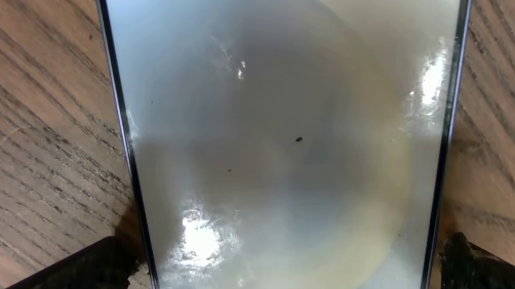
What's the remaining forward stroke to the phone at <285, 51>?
About 0.009 meters.
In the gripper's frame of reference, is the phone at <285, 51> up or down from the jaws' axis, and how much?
Up 0.056 meters.
